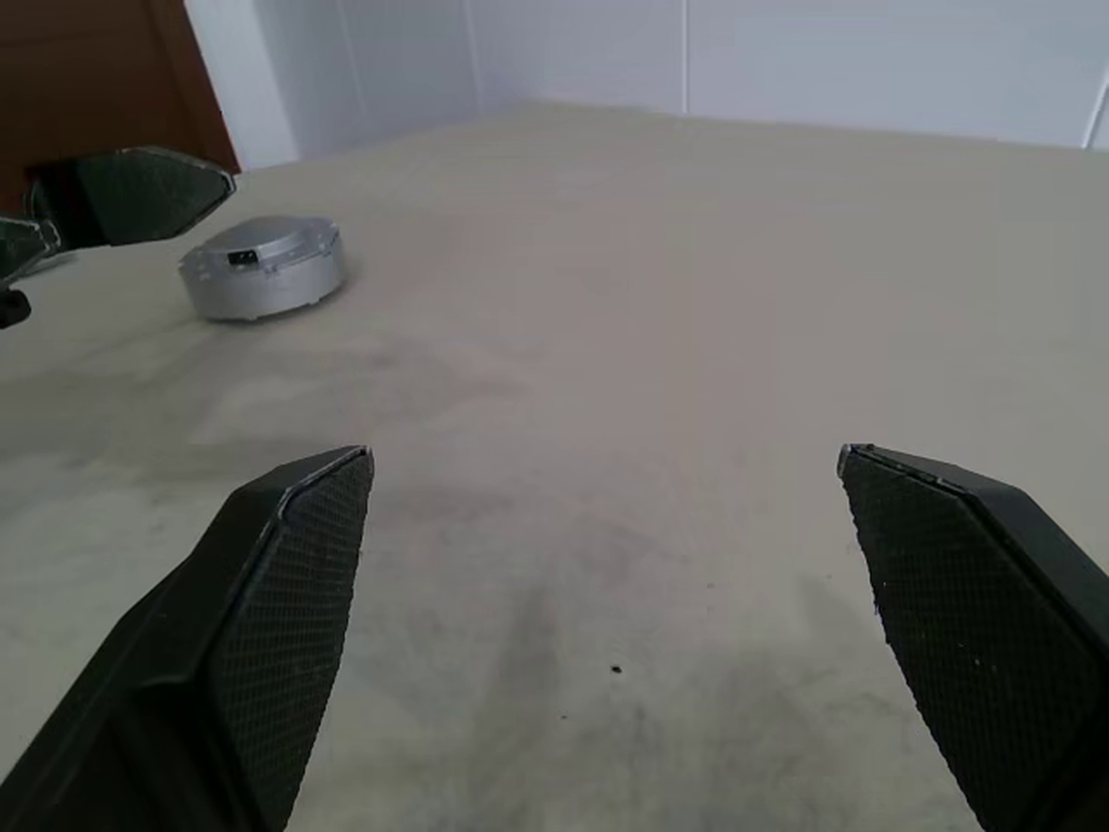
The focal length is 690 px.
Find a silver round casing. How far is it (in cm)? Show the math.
Position in the image: (264, 267)
Edge pixels: (185, 286), (342, 247)
Span in the image = sqrt((342 - 185)^2 + (286 - 247)^2) = 162 px
True span: about 9.0 cm
Depth = focal length * true span / span in the image = 690 * 9.0 / 162 = 38.3 cm
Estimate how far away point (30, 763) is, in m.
0.054
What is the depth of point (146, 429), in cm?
30.4
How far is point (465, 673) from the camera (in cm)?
18.0
